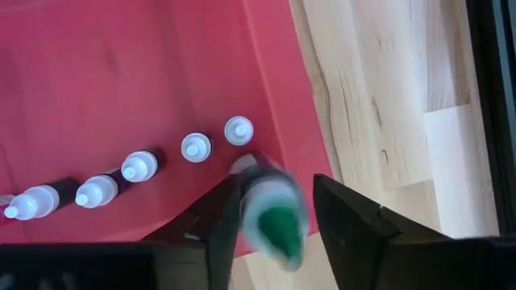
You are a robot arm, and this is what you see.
Prompt: How wide is the white cap at (196, 145) from the gripper's point of view in mm?
Response: 16 millimeters.

Prompt: What distance separates the white cap at (196, 145) from the camera in mm?
Response: 149 millimeters.

